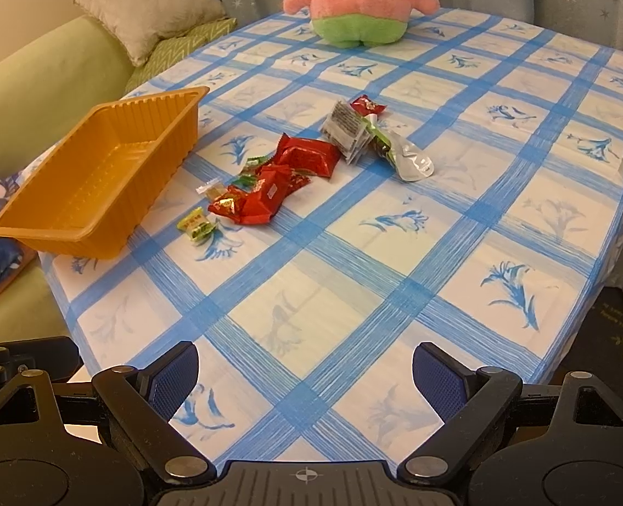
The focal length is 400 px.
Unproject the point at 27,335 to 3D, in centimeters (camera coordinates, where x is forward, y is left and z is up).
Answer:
(96.5, 82.4, -24.0)

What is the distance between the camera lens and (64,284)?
0.384 metres

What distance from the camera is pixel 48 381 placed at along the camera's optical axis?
0.248 feet

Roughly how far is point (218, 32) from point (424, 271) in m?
1.195

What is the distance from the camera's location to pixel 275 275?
33.6 cm

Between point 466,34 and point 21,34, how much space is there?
1600 millimetres

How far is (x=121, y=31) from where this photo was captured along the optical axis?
1168 mm

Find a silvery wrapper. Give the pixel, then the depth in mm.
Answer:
(409, 156), 393 mm

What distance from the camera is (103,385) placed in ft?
0.263

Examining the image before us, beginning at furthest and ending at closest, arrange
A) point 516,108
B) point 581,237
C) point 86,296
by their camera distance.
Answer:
1. point 516,108
2. point 86,296
3. point 581,237

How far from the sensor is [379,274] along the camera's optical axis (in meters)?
0.316

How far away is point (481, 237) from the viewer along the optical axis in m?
0.320

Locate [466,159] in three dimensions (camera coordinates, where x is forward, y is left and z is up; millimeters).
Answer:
(387, -157, 94)

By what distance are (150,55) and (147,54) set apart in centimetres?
1.0

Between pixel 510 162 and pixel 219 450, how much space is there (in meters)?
0.366

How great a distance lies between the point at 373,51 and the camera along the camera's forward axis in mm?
605

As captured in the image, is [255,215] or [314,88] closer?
[255,215]

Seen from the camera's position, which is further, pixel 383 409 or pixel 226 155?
pixel 226 155
